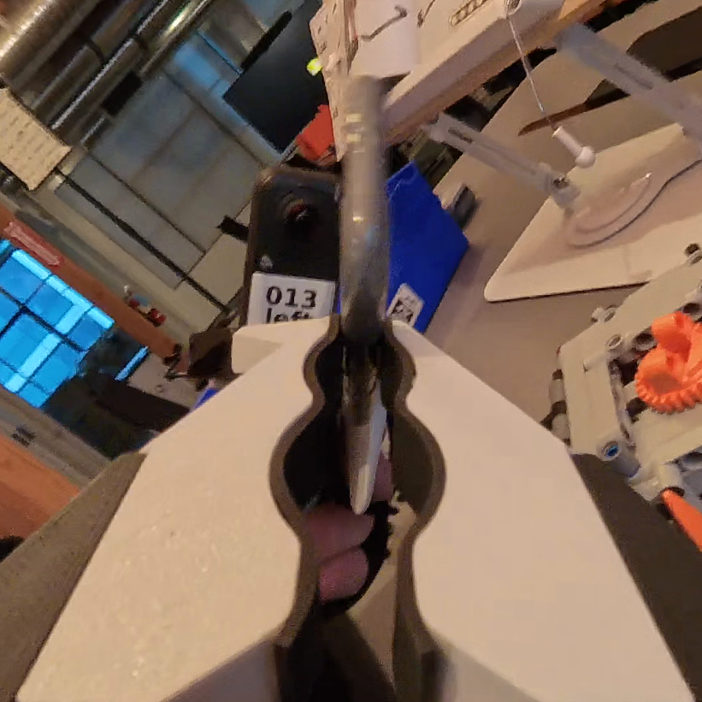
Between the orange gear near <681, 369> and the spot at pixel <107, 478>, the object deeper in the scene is the orange gear near <681, 369>.
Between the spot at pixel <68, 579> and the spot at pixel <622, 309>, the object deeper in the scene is the spot at pixel <622, 309>.
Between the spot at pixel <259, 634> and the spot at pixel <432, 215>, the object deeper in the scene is the spot at pixel <432, 215>.
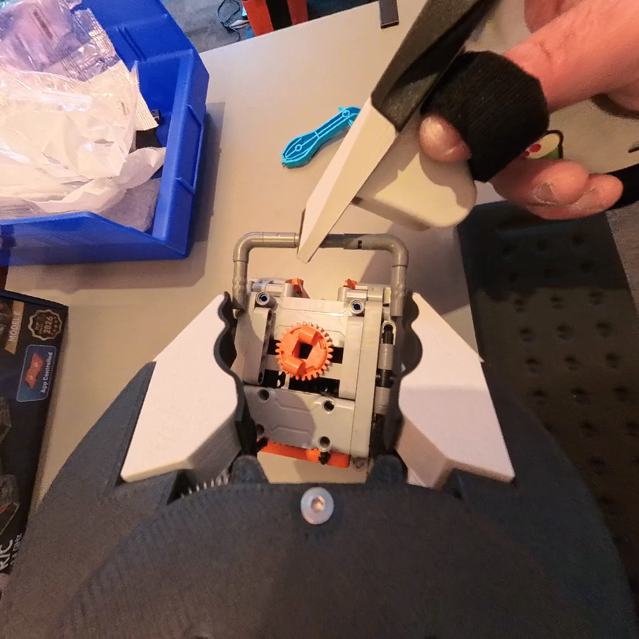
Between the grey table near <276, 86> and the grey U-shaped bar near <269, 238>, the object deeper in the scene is the grey table.
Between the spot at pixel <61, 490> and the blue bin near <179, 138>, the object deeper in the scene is the blue bin near <179, 138>.
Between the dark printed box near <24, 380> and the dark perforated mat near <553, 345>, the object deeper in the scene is the dark printed box.
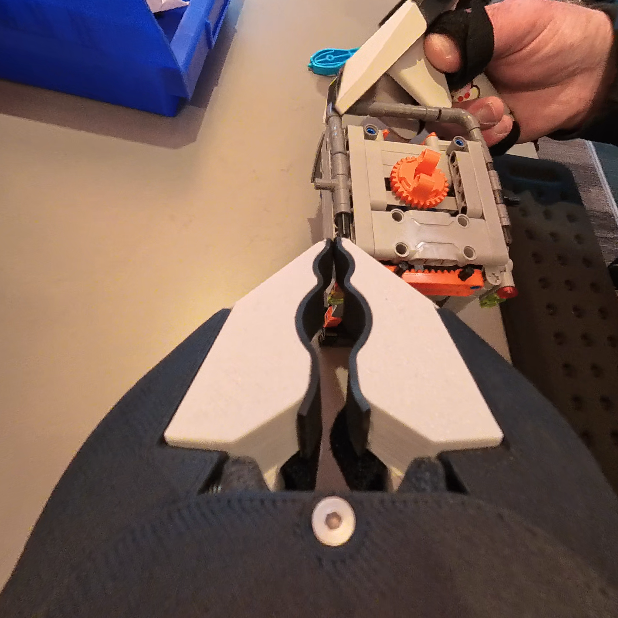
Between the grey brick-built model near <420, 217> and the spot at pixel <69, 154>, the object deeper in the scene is the spot at pixel <69, 154>.
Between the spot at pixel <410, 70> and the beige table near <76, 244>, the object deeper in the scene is the beige table near <76, 244>.
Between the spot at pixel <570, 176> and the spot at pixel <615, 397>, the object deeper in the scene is the spot at pixel <570, 176>.
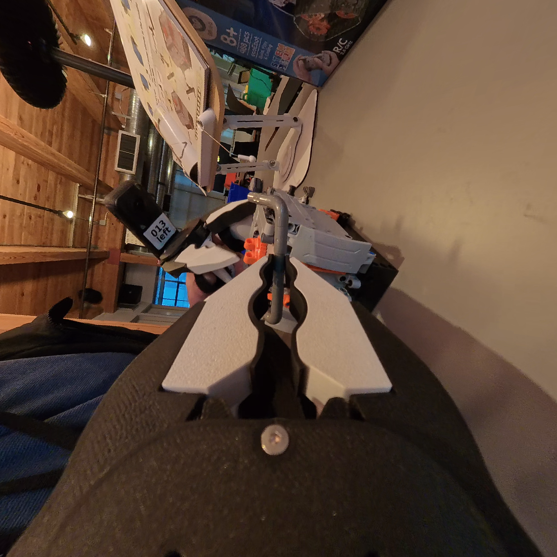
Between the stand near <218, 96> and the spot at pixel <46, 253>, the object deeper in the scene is the spot at pixel <46, 253>.
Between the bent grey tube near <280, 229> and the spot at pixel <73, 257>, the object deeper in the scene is the spot at pixel <73, 257>.
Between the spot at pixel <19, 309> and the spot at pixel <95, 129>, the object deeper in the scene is the spot at pixel <95, 129>.
